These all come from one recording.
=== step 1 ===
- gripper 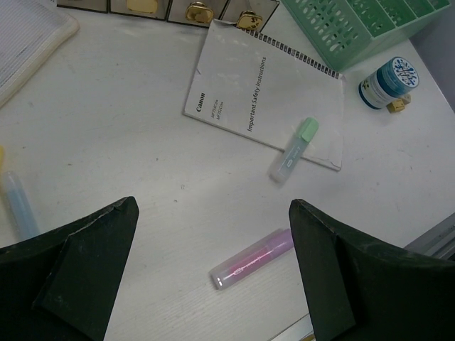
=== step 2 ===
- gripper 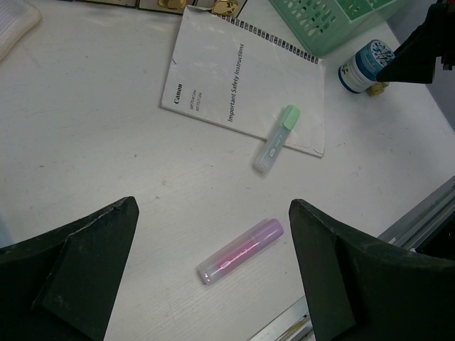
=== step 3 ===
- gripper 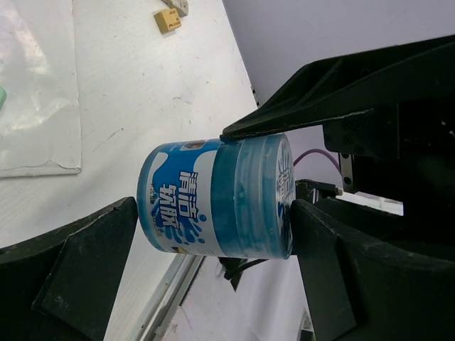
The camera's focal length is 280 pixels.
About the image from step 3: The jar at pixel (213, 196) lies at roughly 127 mm from the camera.
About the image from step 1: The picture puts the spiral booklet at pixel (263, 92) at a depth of 423 mm.
